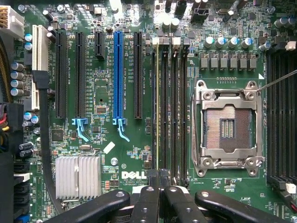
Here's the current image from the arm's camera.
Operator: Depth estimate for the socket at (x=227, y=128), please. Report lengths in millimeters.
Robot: Depth: 196 millimeters.
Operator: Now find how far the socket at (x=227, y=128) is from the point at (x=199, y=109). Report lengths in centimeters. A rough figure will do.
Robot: The distance is about 4 centimeters.
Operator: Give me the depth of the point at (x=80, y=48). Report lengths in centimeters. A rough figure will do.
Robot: 19 centimeters.
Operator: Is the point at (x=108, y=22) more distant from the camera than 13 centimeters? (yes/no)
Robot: Yes
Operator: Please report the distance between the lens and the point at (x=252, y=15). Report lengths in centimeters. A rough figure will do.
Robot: Its depth is about 20 centimeters.
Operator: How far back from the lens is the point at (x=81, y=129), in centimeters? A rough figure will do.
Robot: 18 centimeters.
